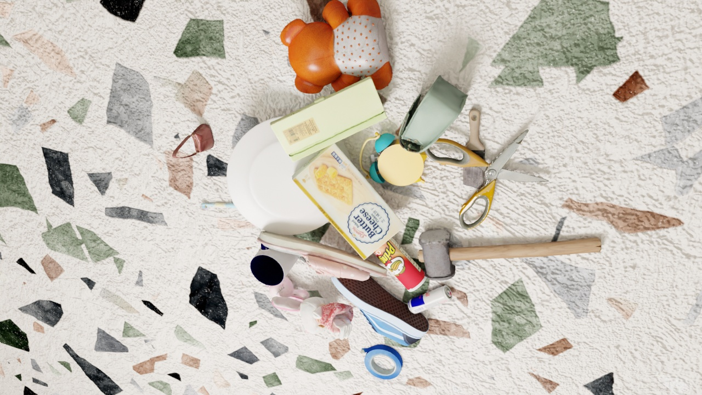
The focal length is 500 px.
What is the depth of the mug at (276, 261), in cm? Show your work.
Edges: (253, 257), (287, 273)
True span across the view ≈ 8.2 cm
Span in the image = √((287 - 253)² + (273 - 257)²) = 38 px
Distance = focal length × true span / span in the image = 500 × 8.2 / 38 = 107.9 cm
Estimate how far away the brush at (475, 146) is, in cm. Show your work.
Edges: (480, 110), (472, 187)
True span across the view ≈ 13.6 cm
Span in the image = √((480 - 472)² + (187 - 110)²) = 77 px
Distance = focal length × true span / span in the image = 500 × 13.6 / 77 = 88.3 cm
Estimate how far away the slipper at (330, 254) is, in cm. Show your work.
Edges: (258, 236), (387, 270)
True span across the view ≈ 26.9 cm
Span in the image = √((387 - 258)² + (270 - 236)²) = 133 px
Distance = focal length × true span / span in the image = 500 × 26.9 / 133 = 101.1 cm
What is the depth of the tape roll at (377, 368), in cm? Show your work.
Edges: (364, 361), (402, 361)
True span across the view ≈ 9.1 cm
Span in the image = 402 - 364 = 38 px
Distance = focal length × true span / span in the image = 500 × 9.1 / 38 = 119.7 cm
